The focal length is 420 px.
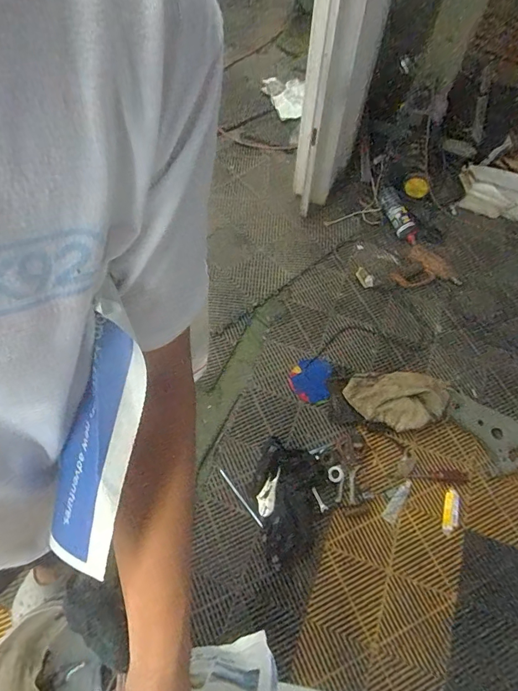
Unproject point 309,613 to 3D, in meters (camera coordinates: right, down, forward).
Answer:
(0.139, 0.746, 1.160)

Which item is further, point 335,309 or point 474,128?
point 474,128

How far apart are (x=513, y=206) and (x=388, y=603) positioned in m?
1.609

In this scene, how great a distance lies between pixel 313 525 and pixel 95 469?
1.102 metres

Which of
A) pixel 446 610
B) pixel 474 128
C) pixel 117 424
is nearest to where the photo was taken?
pixel 117 424

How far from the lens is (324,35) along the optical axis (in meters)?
1.167

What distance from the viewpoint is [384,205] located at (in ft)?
5.769

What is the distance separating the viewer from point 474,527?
1279 millimetres

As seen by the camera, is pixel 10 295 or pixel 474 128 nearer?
pixel 10 295

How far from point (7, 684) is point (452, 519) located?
48.37 inches

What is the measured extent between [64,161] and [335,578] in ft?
4.269

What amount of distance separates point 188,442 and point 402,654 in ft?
3.818

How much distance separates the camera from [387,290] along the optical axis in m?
1.597

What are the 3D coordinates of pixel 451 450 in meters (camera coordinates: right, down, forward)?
(0.634, 0.346, 1.377)

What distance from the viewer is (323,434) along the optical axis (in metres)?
1.384

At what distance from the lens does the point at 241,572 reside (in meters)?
1.196

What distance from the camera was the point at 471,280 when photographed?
177.4 centimetres

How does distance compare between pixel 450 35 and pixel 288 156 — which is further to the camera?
pixel 288 156

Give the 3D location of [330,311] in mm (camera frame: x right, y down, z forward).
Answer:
(275, -132, 1616)

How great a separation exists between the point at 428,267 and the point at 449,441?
2.141ft

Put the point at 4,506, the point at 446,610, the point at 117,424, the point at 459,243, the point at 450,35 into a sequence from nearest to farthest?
1. the point at 117,424
2. the point at 4,506
3. the point at 446,610
4. the point at 450,35
5. the point at 459,243

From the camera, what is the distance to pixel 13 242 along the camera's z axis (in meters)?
0.194

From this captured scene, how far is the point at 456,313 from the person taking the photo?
62.26 inches
